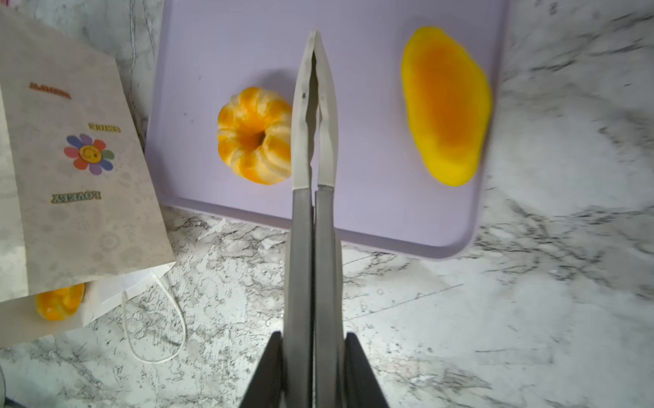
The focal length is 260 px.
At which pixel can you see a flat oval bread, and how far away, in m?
(446, 106), 0.209 m

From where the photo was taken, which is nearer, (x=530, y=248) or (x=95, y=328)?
(x=530, y=248)

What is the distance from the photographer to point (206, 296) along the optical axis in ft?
1.035

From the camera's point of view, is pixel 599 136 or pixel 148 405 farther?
pixel 148 405

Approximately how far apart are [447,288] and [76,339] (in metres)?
0.513

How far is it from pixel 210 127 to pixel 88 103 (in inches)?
4.92

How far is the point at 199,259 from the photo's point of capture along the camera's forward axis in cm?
31.8

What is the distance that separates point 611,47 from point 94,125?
483mm

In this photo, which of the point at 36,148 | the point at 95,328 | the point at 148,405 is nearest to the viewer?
the point at 36,148

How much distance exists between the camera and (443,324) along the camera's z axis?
0.249 m

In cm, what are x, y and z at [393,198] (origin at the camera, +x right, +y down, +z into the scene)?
(6.5, -0.5, 25.9)

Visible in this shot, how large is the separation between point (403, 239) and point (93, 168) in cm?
31.3

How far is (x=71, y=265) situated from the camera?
208 mm

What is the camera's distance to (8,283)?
0.592ft

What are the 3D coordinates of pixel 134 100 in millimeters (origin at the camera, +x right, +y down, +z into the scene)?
(-265, -133, 345)

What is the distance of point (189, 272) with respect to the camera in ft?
1.055

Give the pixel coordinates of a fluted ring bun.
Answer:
[254, 136]

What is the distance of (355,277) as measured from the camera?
27.0cm

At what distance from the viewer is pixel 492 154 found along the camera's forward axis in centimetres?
23.9
